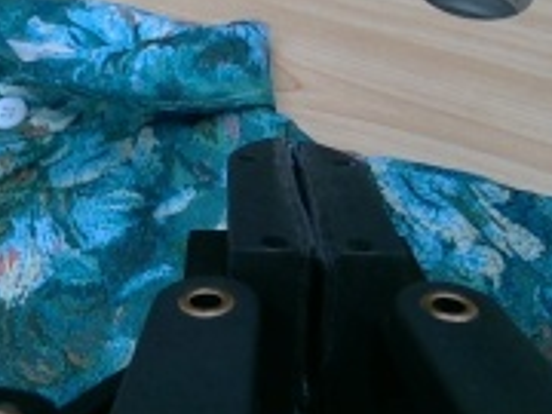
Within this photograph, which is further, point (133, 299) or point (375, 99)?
point (375, 99)

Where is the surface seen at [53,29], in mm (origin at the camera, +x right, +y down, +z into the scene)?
(-88, -70, 252)

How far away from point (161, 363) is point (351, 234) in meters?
0.029

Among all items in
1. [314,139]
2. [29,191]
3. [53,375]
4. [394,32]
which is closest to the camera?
[53,375]

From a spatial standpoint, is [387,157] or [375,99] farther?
[375,99]

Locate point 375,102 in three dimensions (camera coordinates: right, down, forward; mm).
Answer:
(35, -38, 240)

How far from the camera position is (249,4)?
10.78 inches

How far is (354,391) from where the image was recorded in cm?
8.0

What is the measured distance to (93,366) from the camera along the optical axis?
0.176 meters

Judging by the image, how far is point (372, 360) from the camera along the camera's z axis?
0.079m

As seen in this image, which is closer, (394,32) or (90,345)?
(90,345)

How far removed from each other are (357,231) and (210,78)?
15.0 centimetres

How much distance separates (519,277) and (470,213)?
0.074 feet

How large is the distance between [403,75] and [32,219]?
14.1 cm

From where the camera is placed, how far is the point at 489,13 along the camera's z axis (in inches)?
11.11

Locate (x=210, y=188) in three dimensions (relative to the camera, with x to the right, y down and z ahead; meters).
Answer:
(-0.021, -0.006, 0.207)

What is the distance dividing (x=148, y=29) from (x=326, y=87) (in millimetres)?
74

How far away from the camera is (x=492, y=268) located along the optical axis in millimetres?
181

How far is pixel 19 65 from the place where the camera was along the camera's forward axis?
219 mm

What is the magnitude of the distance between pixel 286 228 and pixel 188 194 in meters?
0.128

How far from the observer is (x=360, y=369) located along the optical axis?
79 mm

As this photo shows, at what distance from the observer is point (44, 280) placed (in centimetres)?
18.8

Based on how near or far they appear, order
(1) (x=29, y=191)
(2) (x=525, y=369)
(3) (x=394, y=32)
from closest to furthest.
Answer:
(2) (x=525, y=369), (1) (x=29, y=191), (3) (x=394, y=32)
